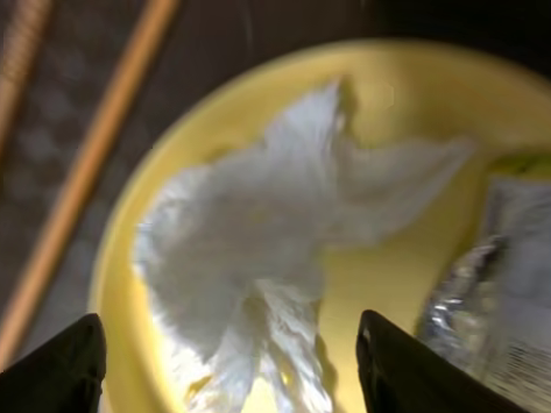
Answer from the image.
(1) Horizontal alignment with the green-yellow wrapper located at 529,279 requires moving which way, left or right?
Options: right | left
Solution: right
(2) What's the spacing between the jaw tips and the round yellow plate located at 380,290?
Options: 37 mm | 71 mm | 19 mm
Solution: 71 mm
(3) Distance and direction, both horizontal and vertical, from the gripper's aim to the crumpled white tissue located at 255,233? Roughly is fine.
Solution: 12 mm to the right, 3 mm up.
